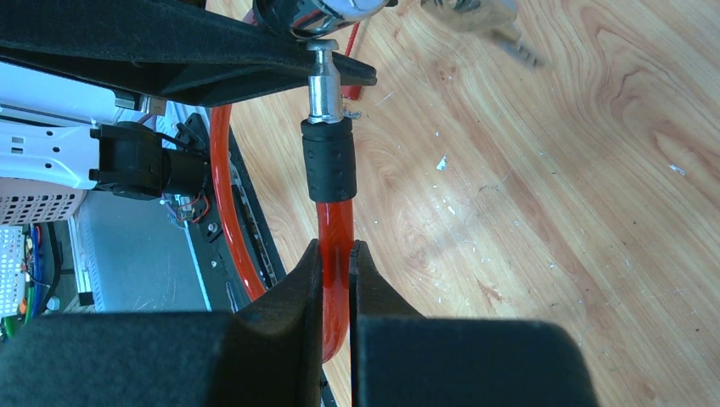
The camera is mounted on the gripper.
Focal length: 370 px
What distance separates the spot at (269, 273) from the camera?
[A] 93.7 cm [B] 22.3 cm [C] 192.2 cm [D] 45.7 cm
[D] 45.7 cm
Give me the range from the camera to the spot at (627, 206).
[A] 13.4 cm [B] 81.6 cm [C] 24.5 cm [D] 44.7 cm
[C] 24.5 cm
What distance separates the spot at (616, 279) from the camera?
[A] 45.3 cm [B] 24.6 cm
[B] 24.6 cm
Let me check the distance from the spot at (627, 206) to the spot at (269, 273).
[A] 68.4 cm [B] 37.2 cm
[B] 37.2 cm
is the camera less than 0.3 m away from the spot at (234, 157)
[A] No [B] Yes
[A] No
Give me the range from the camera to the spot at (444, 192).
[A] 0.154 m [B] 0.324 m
[B] 0.324 m
